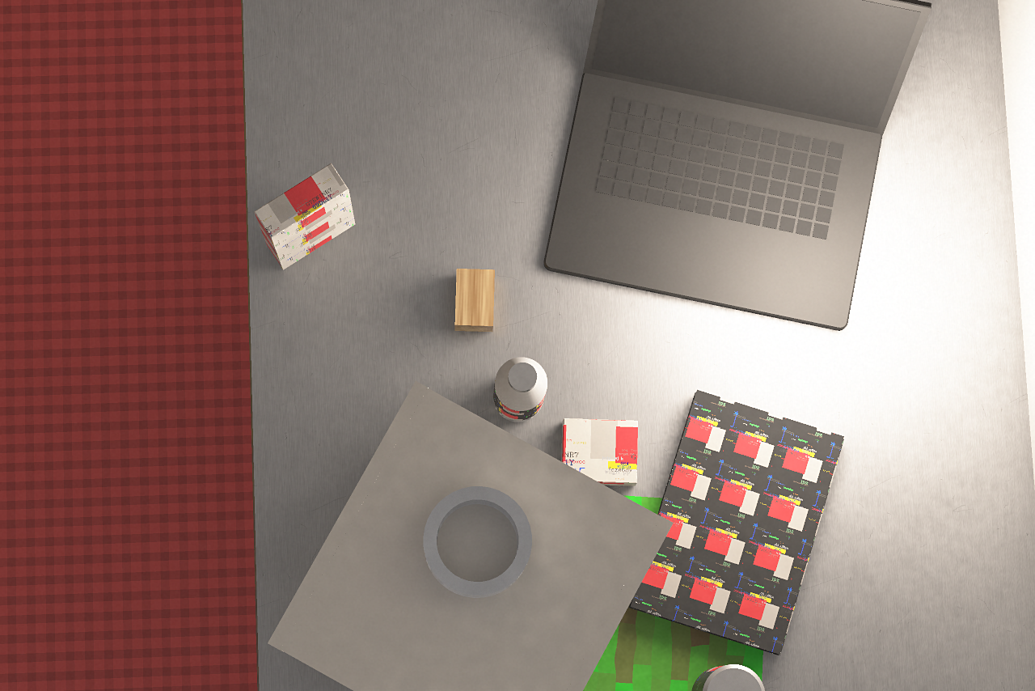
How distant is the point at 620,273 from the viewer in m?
2.600

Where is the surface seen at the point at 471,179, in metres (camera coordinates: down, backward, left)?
(-0.186, -2.624, 0.051)

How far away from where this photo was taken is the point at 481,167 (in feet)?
8.618

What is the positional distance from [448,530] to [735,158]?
0.644 metres

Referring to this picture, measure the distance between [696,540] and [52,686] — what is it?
44.10 inches

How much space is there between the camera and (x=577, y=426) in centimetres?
255.4

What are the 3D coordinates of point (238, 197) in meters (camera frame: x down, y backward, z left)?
(-0.213, -3.357, 0.400)

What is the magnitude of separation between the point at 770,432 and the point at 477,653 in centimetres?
52.6

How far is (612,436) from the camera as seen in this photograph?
2.553 m

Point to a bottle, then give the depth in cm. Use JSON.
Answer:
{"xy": [519, 389], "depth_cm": 242.9}

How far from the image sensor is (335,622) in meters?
2.192

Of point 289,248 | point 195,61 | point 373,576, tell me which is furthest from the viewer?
point 195,61

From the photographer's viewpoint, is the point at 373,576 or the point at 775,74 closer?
the point at 373,576

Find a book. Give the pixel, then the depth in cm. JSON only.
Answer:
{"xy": [739, 522], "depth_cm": 254.9}

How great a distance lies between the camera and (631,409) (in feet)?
8.494

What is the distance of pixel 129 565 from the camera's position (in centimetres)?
327.0

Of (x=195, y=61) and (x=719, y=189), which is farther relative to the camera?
(x=195, y=61)

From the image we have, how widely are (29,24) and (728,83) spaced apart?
4.049ft

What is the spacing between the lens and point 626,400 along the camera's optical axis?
2590 mm
